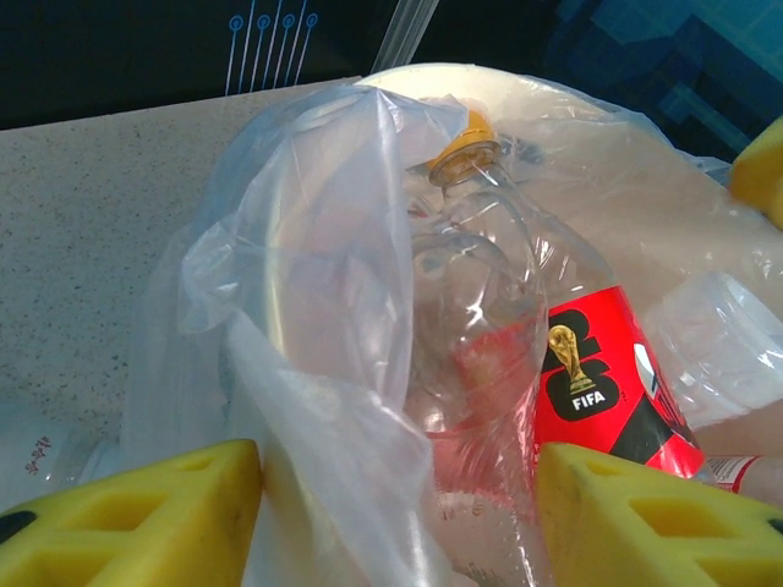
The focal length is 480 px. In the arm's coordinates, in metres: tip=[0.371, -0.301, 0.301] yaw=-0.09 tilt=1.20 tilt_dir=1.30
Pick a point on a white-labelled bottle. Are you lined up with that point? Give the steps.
White-labelled bottle: at (47, 457)
Spot straight below the gripper: below the image
Gap right in the image ≈ -0.111 m
Gap up in the image ≈ 0.060 m
Image right, in the arm's axes = (cos(yaw), sin(yaw)) = (cos(-0.09), sin(-0.09)) = (0.996, -0.090)
Image up, in the arm's axes = (-sin(yaw), cos(yaw)) = (0.090, 0.996)
Move = gap right · image right + gap up · image up = -0.111 · (0.996, -0.090) + 0.060 · (0.090, 0.996) = (-0.105, 0.070) m
Goal = tip + move = (0.371, -0.301) + (-0.105, 0.070) = (0.266, -0.231) m
Length of the move = √((-0.105)² + 0.070²) = 0.126 m
Lined up (within 0.02 m)? 0.126 ≥ 0.02, so no
